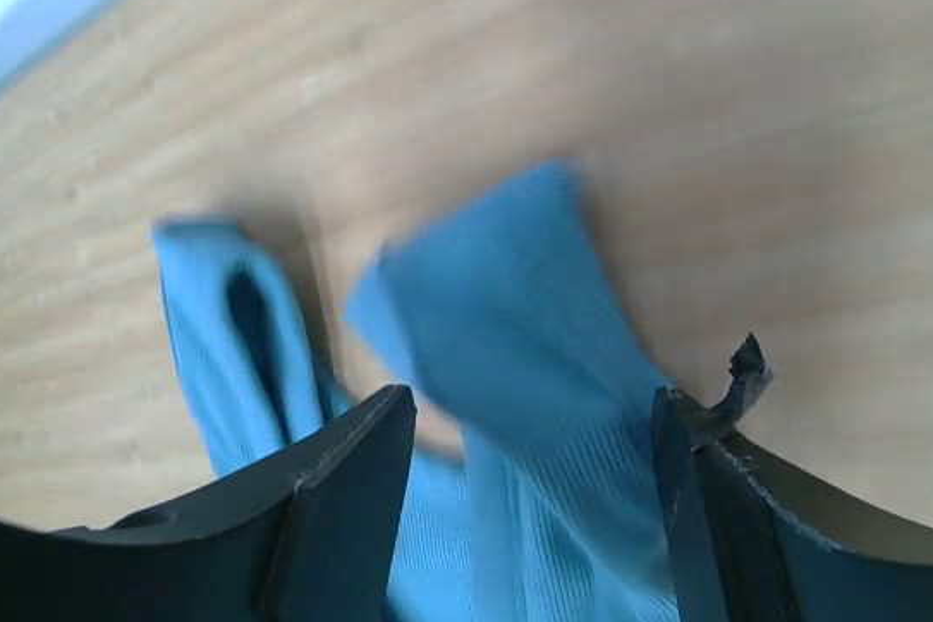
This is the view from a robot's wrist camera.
1. What's the fingertip-to-target distance if the target is the cloth seen at <530, 617>, in m?
Approx. 0.071 m
